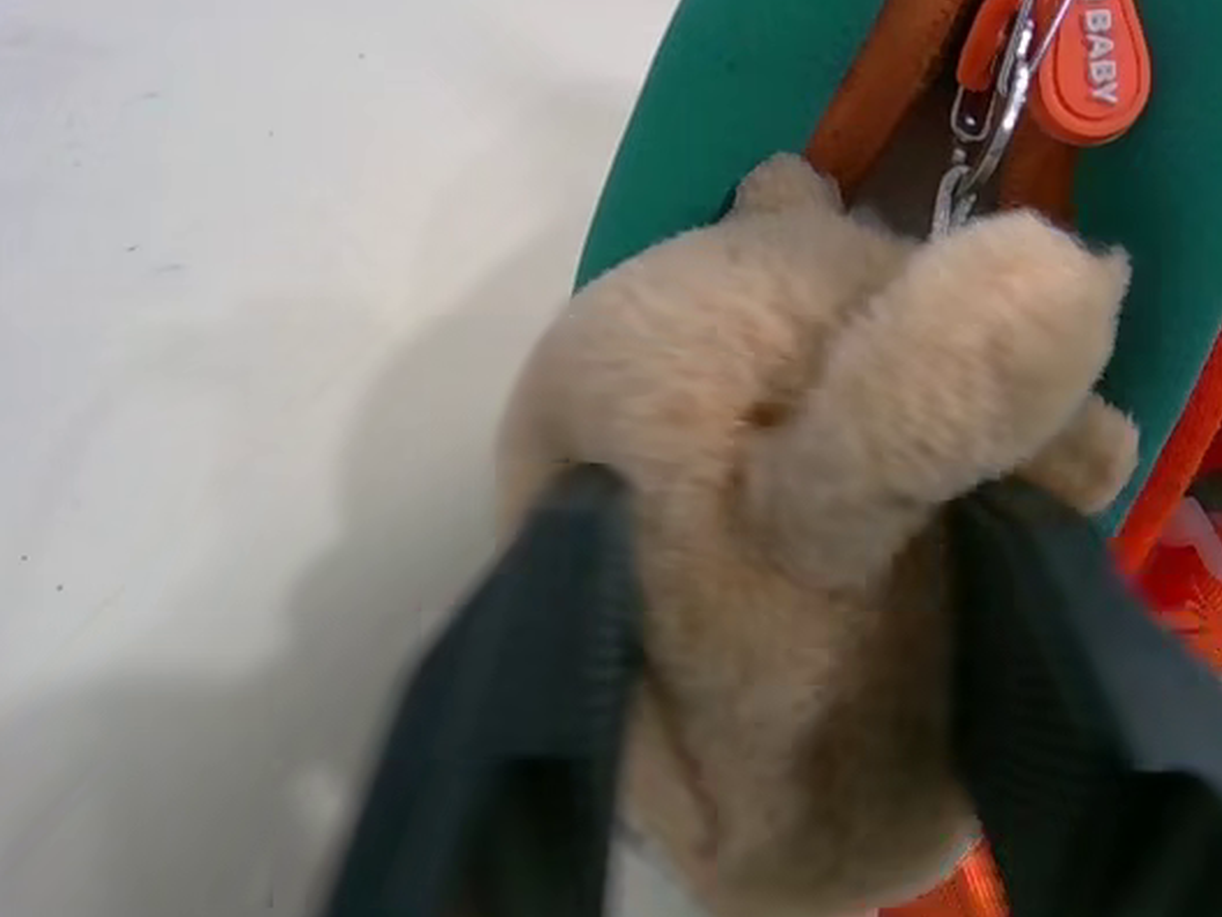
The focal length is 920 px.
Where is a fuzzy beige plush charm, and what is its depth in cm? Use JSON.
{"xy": [811, 543], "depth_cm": 8.2}
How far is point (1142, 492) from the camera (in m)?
0.101
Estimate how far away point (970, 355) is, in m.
0.077
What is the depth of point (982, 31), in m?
0.099
